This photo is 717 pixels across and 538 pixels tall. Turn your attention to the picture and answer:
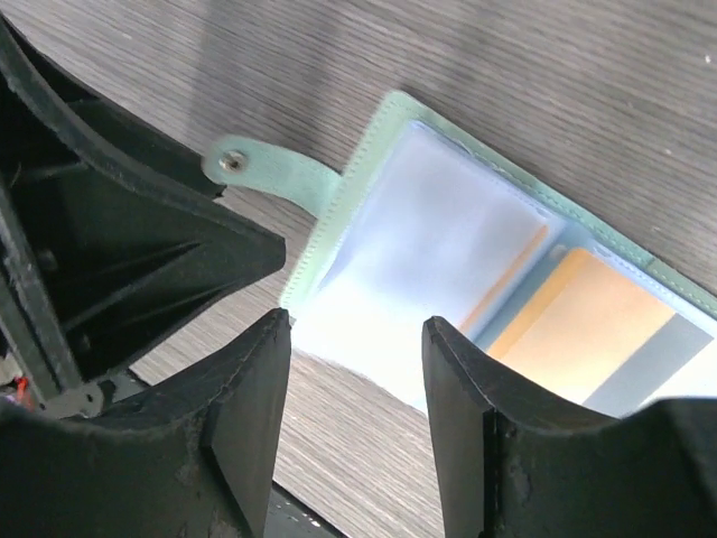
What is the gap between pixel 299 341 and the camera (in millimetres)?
225

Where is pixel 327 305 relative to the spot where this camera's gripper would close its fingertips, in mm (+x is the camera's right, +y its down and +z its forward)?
(-11, -3, 48)

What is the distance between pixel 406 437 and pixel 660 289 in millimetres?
121

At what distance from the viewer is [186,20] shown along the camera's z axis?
204 mm

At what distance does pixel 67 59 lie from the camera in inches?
9.48

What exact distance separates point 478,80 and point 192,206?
0.10 m

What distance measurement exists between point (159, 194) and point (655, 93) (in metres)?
0.14

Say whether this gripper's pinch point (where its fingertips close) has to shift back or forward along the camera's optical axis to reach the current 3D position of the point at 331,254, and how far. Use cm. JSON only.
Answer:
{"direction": "forward", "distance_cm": 4.0}

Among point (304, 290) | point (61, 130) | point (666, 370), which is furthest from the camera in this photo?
point (304, 290)

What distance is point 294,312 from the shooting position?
0.684 ft

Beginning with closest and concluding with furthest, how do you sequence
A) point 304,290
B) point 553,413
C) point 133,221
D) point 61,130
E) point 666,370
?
point 553,413 → point 61,130 → point 133,221 → point 666,370 → point 304,290

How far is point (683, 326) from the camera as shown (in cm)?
14.5

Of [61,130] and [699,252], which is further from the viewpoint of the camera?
[699,252]

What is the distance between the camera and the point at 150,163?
0.18 m

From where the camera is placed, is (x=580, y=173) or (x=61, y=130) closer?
(x=61, y=130)

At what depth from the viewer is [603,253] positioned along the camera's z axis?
0.15m

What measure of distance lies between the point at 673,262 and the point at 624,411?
5.2 centimetres

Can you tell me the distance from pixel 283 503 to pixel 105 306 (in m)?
0.18

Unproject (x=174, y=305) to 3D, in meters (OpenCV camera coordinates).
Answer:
(-0.058, 0.012, 0.153)

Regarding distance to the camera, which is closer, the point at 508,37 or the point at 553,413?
the point at 553,413

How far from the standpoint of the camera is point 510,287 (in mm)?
164

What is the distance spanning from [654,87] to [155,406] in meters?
0.15

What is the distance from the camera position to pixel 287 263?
21.6 centimetres

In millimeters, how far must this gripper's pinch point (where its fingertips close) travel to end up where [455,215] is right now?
52

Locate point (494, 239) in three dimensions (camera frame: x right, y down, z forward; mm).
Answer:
(46, -10, 162)

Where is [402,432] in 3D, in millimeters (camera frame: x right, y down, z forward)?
(20, 73, 215)

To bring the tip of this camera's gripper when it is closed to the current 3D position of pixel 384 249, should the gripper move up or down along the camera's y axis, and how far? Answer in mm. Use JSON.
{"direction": "up", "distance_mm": 25}
